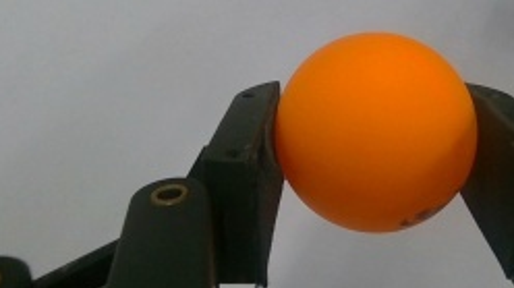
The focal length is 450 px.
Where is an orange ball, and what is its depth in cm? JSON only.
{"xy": [376, 112], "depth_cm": 8.4}
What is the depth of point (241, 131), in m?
0.086
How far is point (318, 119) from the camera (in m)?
0.087
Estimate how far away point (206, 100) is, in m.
0.236
